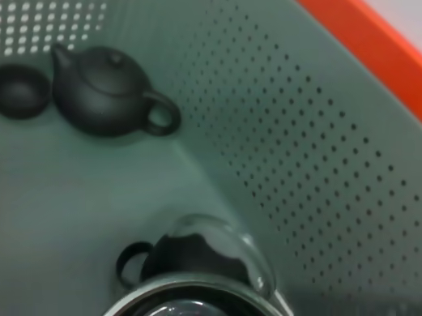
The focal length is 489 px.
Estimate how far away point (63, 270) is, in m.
0.32
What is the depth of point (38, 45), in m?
0.38
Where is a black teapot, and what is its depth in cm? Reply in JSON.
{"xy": [106, 93], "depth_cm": 37.2}
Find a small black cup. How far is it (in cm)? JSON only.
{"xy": [19, 90], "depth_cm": 38.2}
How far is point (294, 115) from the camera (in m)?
0.31
